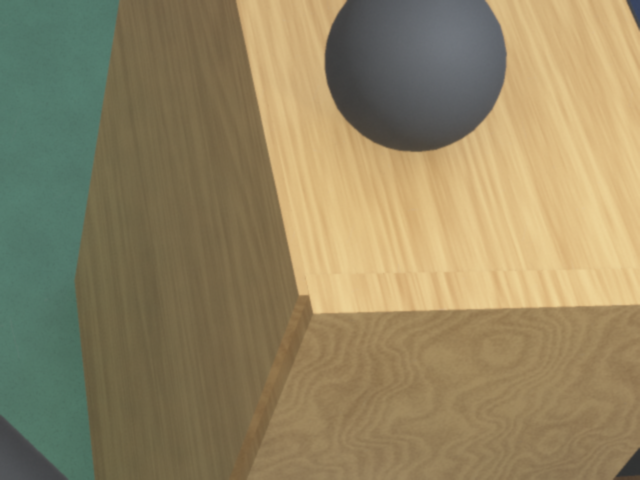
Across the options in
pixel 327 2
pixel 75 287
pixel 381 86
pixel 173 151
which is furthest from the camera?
pixel 75 287

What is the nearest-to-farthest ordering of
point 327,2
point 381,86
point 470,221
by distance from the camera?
point 381,86, point 470,221, point 327,2

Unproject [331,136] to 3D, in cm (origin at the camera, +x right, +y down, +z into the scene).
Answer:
(0.4, -3.9, 52.5)

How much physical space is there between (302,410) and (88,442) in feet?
1.620

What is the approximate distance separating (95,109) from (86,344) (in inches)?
10.04

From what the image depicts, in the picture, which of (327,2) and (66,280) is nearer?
(327,2)

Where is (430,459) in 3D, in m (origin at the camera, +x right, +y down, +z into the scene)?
(0.046, 0.092, 0.582)

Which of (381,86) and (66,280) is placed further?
(66,280)

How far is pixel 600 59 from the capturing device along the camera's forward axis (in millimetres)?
589

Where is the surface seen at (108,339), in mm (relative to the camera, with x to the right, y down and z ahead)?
(-137, 64, 902)

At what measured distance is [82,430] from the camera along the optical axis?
993mm

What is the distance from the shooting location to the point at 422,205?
515 mm

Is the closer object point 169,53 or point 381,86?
point 381,86

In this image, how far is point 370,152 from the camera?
0.525 meters

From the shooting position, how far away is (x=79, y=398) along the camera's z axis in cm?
100.8

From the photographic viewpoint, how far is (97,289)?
948 mm

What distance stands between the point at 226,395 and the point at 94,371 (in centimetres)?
40.3

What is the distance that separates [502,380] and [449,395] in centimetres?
2.1

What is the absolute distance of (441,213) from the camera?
1.688 feet

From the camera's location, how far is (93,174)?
0.961m

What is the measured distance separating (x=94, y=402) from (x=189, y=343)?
13.17 inches

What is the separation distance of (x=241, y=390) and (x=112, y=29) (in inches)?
29.25

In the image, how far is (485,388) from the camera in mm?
540
